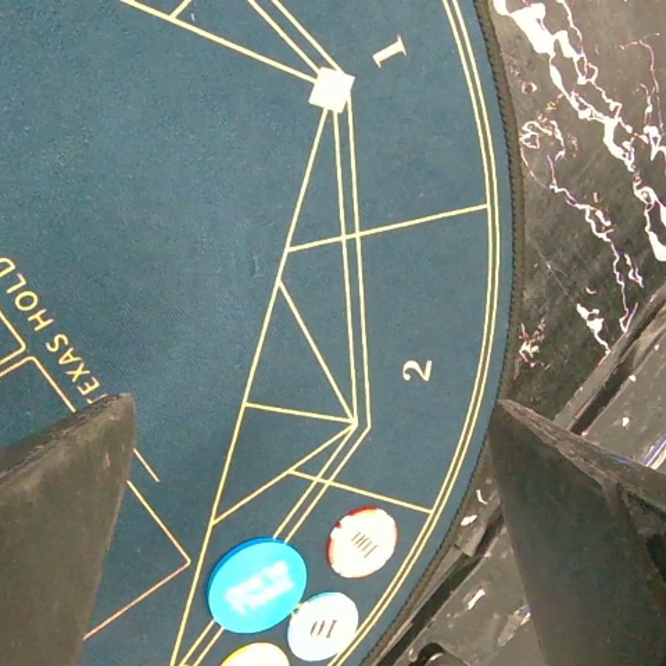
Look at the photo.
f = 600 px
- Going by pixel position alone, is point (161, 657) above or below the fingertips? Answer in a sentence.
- Point (161, 657) appears below the fingertips in the frame.
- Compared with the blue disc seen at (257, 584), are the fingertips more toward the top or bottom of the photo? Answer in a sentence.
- The fingertips are closer to the top edge than the blue disc seen at (257, 584).
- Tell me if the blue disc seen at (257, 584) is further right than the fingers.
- no
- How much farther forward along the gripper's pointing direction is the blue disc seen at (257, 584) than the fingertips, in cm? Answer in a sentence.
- For the fingertips to be even with the blue disc seen at (257, 584), the arm must advance 1.3 cm.
